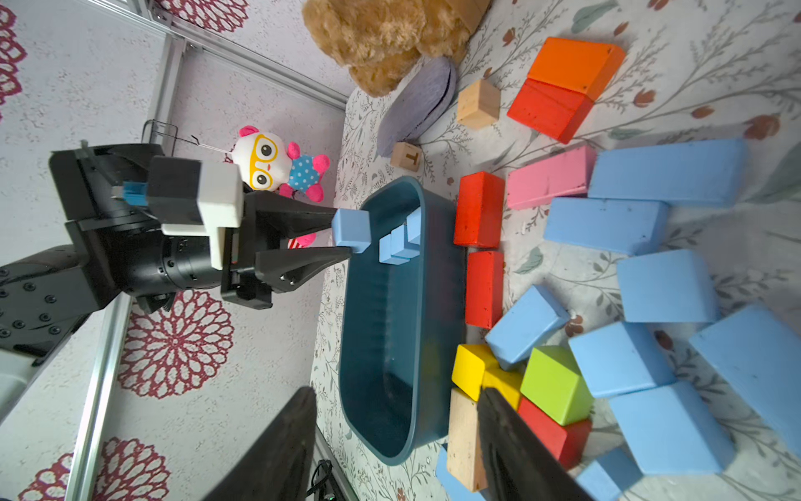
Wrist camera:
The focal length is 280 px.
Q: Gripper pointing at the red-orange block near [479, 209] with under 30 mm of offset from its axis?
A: No.
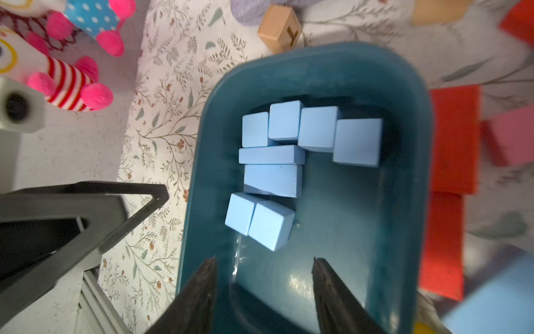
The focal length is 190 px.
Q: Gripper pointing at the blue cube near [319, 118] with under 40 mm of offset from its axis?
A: No.
